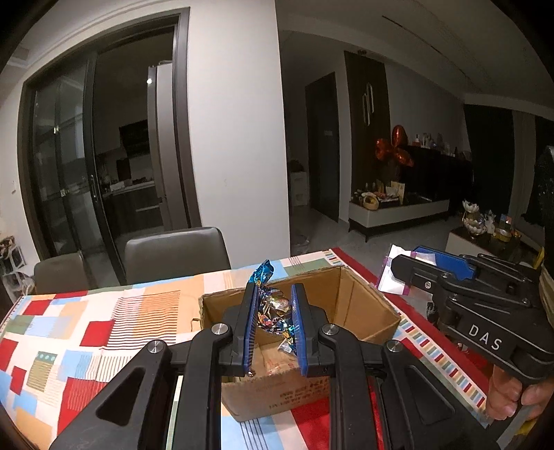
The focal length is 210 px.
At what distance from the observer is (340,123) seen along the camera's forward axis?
7.571ft

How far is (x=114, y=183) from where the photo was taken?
271.1 cm

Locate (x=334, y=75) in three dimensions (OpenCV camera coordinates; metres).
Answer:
(0.766, -2.039, 2.069)

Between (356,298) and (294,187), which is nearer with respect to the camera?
(356,298)

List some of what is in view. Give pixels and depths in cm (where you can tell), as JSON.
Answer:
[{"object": "low cabinet", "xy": [398, 211], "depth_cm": 225.0}, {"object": "shiny blue foil candy packet", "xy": [274, 311], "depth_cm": 11.5}, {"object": "open cardboard box", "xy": [367, 304], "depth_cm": 28.2}, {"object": "colourful tablecloth", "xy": [87, 322]}]

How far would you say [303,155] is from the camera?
351.6 cm

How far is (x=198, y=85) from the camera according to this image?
3.192ft

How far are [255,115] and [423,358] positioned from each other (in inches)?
53.46

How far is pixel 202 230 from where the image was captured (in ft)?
2.19

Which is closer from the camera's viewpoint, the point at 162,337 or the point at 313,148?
the point at 162,337

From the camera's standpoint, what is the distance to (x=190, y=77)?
0.93 meters

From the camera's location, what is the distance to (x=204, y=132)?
3.617 feet

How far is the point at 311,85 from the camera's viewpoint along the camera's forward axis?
104.90 inches

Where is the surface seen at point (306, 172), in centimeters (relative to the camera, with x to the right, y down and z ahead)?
(54.3, -105.6, 346.7)

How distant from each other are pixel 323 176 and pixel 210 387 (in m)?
3.23

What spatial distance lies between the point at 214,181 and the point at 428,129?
3322mm

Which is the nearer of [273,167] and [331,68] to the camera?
[273,167]

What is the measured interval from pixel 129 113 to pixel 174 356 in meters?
3.71
